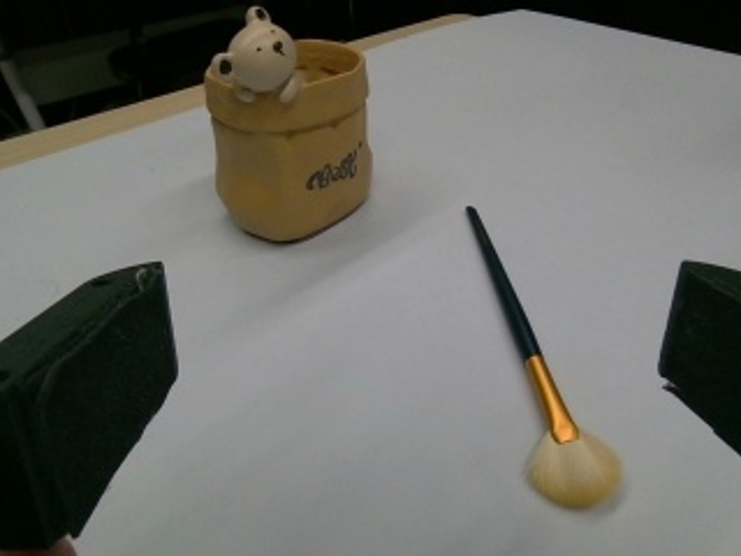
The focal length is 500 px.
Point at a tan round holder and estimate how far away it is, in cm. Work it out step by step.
Position in the image: (290, 144)
Edges: (216, 149), (364, 132)
Span in the image = √((364 − 216)² + (149 − 132)²) = 149 px
True span ≈ 7.2 cm
Depth = focal length × true span ÷ span in the image = 500 × 7.2 ÷ 149 = 24.2 cm
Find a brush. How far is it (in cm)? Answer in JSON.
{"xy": [575, 464], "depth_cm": 15.8}
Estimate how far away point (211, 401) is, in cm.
18.6
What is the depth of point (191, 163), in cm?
32.5
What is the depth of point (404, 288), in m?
0.232
